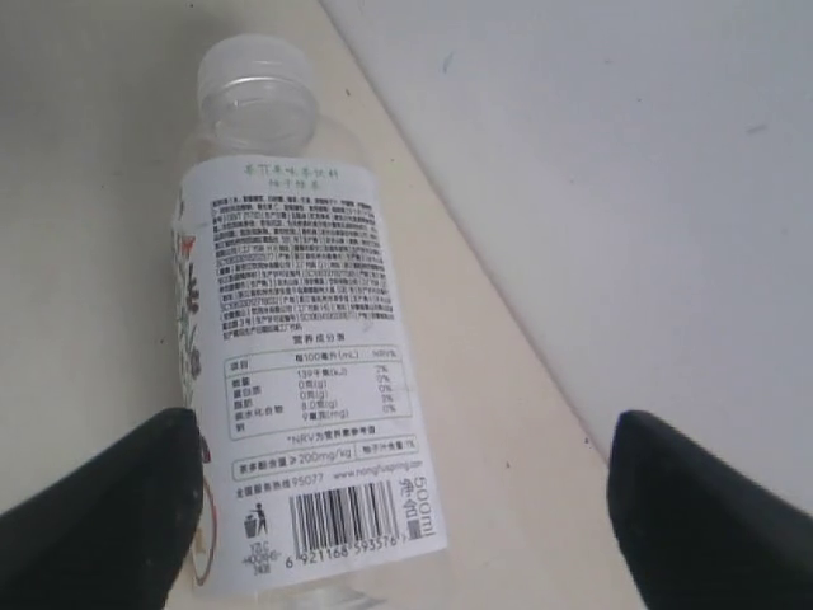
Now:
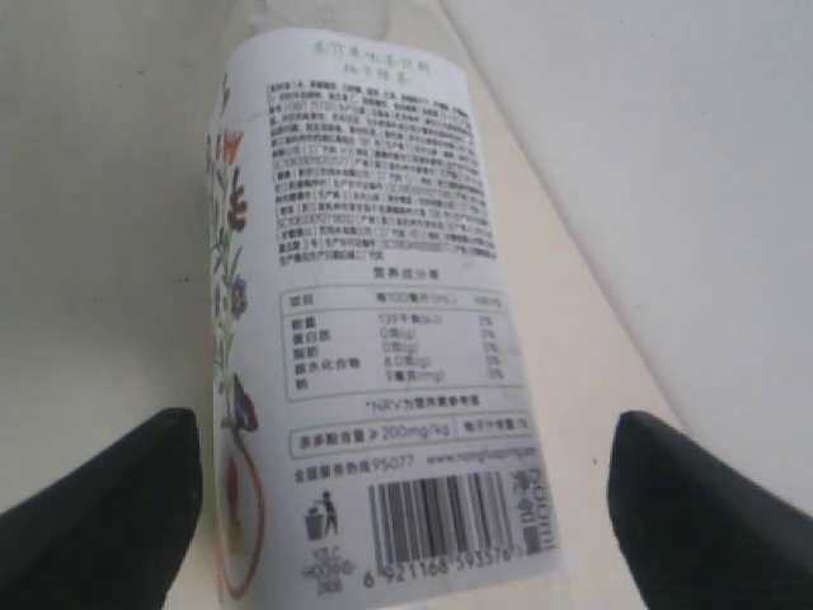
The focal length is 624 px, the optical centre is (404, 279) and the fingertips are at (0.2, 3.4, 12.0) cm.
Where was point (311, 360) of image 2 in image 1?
[247, 409]
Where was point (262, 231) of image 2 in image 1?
[210, 314]
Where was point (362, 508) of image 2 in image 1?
[285, 513]
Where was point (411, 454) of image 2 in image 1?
[321, 472]
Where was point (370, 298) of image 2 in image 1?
[290, 359]
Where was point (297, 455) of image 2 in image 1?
[238, 478]
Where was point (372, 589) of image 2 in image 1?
[292, 569]
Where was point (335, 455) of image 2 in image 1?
[265, 477]
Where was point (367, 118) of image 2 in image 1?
[288, 221]
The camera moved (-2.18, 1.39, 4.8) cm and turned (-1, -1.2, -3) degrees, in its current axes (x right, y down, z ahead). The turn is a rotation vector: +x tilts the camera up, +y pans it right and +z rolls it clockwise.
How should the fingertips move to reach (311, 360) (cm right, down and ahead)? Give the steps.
Match in image 1: (247, 409)
Lens distortion: small
Without the rotation = (247, 409) rotated by (1, 1.2, 3) degrees = (255, 389)
Shift in x = 255 - 311 = -56 px
Pixels from centre = 255 - 404 = -149 px
Depth = (focal length * move right - pixels from centre * move ahead) / shift = (624 * (-2.18) - (-149) * 4.8) / (-56) = (-1360.32 - (-715.2)) / (-56) = -645.12 / (-56) = 11.5 cm
Right of the camera = (x - centre x) * depth / focal length = (311 - 404) * 11.5 / 624 = -1.7 cm
Down from the camera = (y - centre y) * depth / focal length = (360 - 279) * 11.5 / 624 = 1.5 cm
Offset = (right, down, depth) - fingertips = (-1.7, 1.5, 11.5) - (0.2, 3.4, 12.0) = (-1.9, -1.9, -0.5) cm
Between the fingers? no
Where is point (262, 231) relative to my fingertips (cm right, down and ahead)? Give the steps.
Match in image 1: (210, 314)
Lens distortion: small
Without the rotation = (210, 314) rotated by (1, 1.2, 3) degrees = (223, 293)
Shift in y = 293 - 231 = 62 px
Pixels from centre = 293 - 279 = 14 px
Depth = (focal length * move down - pixels from centre * move ahead) / shift = (624 * 1.39 - 14 * 4.8) / 62 = (867.36 - 67.2) / 62 = 800.16 / 62 = 12.9 cm
Right of the camera = (x - centre x) * depth / focal length = (262 - 404) * 12.9 / 624 = -2.9 cm
Down from the camera = (y - centre y) * depth / focal length = (231 - 279) * 12.9 / 624 = -1.0 cm
Offset = (right, down, depth) - fingertips = (-2.9, -1.0, 12.9) - (0.2, 3.4, 12.0) = (-3.1, -4.4, 0.9) cm
Between the fingers? no
